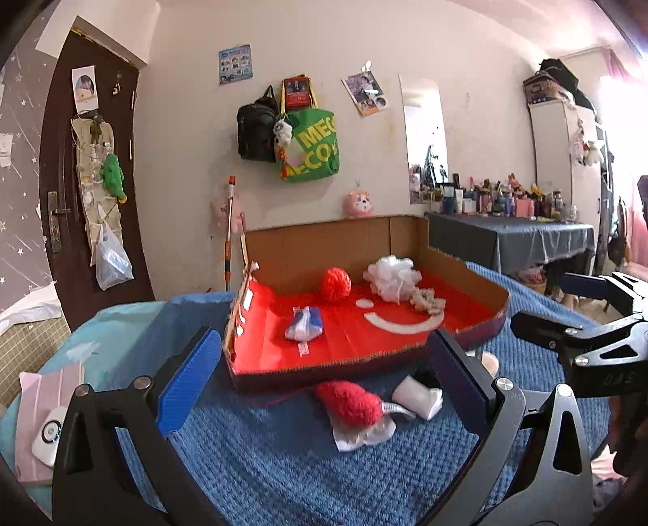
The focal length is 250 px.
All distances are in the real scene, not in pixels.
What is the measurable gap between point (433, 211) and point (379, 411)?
144.4 centimetres

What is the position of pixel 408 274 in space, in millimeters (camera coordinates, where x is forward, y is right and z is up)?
(420, 153, -28)

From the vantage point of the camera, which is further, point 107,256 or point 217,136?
point 217,136

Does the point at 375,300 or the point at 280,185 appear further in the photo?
the point at 280,185

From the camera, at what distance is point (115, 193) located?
0.956m

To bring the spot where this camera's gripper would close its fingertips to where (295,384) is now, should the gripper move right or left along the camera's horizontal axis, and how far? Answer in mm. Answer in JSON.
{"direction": "left", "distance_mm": 27}

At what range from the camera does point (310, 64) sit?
115.2 cm

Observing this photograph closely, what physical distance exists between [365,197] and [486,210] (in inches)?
31.24

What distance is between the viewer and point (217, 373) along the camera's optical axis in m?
0.264

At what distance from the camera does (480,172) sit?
142.4 cm

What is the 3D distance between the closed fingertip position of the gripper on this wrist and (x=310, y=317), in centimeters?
23.4

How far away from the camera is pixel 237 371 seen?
221 mm

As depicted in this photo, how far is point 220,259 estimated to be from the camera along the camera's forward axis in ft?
4.626

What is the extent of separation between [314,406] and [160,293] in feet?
5.354

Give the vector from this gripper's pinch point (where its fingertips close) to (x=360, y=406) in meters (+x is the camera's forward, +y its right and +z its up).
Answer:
(0.051, 0.033, -0.090)

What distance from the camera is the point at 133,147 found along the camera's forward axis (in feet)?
3.753

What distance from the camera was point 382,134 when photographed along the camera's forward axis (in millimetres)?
1310

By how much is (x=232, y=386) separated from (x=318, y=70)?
5.105ft

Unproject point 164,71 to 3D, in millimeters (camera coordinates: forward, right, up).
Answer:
(1033, -1022, 1220)

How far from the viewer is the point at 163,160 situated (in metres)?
1.210

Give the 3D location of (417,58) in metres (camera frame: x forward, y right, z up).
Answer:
(1.182, 0.645, 1.344)

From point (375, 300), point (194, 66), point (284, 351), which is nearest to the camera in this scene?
point (284, 351)

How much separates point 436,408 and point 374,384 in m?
0.076

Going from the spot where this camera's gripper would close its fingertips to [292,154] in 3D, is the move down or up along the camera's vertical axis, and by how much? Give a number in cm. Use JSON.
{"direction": "up", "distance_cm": 54.7}

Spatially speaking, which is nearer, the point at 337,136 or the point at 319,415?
the point at 319,415

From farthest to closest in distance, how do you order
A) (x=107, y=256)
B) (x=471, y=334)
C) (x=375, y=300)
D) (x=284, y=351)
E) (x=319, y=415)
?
(x=107, y=256) > (x=375, y=300) > (x=284, y=351) > (x=471, y=334) > (x=319, y=415)

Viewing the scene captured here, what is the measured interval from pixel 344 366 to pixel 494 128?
79.05 inches
